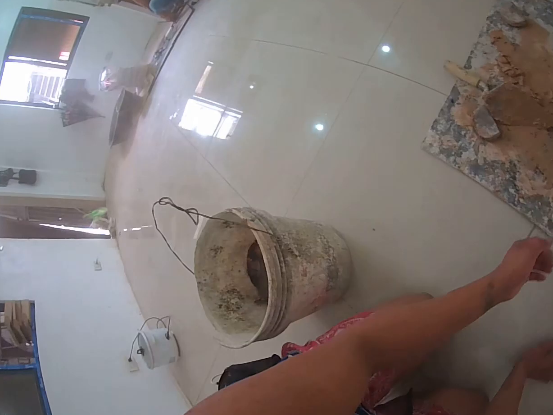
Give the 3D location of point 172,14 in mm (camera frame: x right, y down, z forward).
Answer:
(-1036, -1821, 2029)

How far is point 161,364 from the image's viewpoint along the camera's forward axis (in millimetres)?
1351

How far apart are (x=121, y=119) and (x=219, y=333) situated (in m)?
2.413

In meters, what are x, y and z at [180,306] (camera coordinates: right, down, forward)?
(-0.583, 0.571, 1.510)

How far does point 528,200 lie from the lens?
1.306 feet

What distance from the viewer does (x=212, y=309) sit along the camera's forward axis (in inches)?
25.44

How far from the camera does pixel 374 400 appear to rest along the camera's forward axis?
15.59 inches

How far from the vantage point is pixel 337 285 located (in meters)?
0.657

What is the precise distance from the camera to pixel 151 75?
214.3 centimetres

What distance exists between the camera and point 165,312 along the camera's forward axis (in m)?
1.589

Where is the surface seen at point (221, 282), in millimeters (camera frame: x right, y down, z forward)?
(-149, 196, 711)

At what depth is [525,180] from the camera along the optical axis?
40.4 centimetres

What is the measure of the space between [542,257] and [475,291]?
159 millimetres

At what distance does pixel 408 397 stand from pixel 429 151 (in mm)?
558

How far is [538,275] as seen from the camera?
11.94 inches
